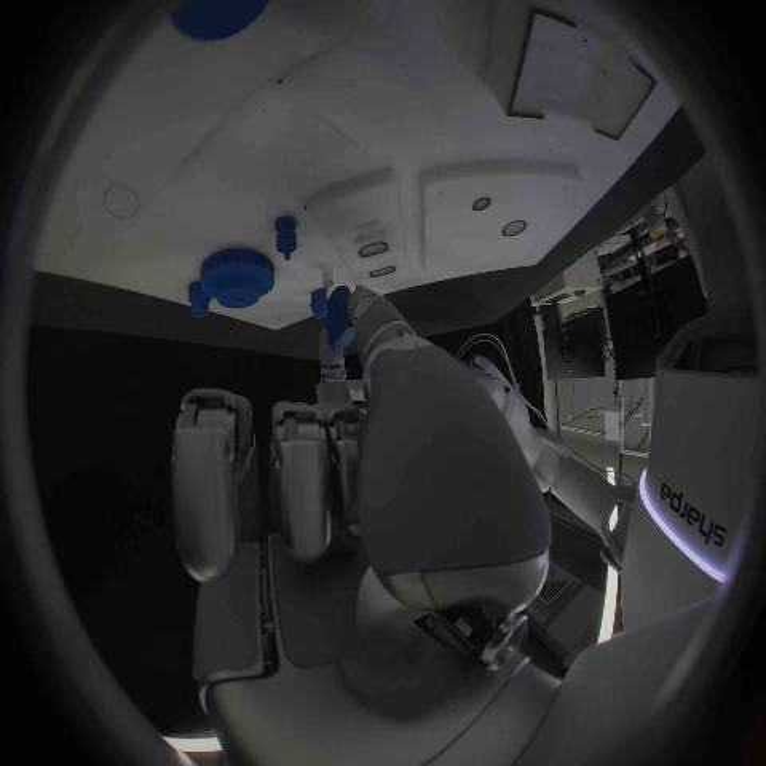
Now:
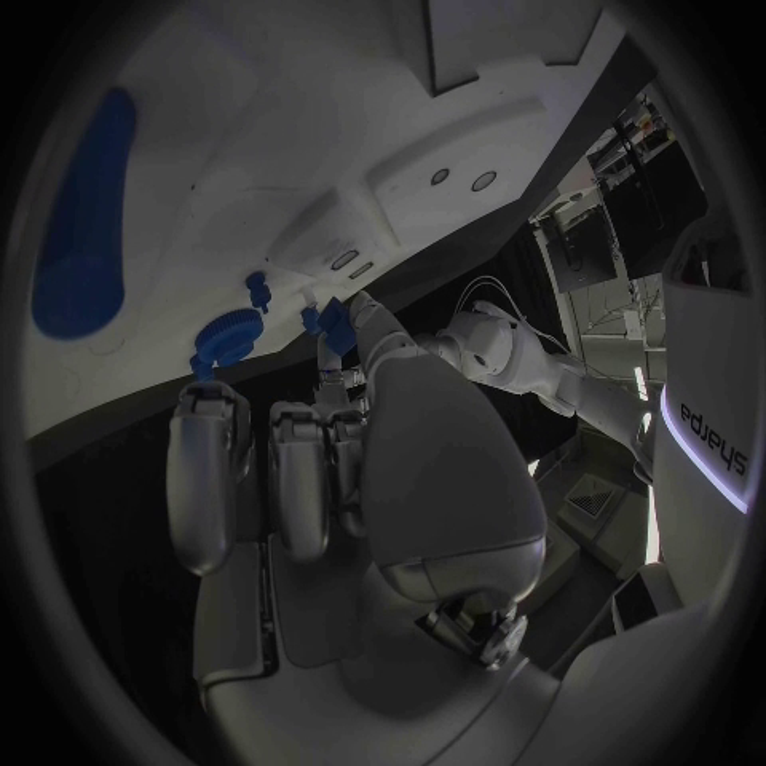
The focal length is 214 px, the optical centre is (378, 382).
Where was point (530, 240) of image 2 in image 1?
[530, 321]
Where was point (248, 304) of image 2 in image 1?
[269, 246]
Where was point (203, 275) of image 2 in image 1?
[242, 185]
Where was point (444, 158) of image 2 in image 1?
[490, 187]
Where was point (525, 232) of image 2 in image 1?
[527, 311]
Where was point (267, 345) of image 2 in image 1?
[267, 316]
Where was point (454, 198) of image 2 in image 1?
[485, 234]
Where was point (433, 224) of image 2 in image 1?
[459, 254]
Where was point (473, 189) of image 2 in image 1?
[503, 232]
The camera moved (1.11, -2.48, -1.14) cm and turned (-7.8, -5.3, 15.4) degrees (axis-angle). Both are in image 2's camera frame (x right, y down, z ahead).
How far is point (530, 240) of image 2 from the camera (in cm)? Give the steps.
Same point in image 1: (530, 321)
Lens distortion: too large to triangulate
Depth by eye ≈ 105.0 cm
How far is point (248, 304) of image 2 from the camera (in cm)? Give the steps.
Same point in image 1: (269, 246)
Lens distortion: too large to triangulate
Depth by eye ≈ 14.4 cm
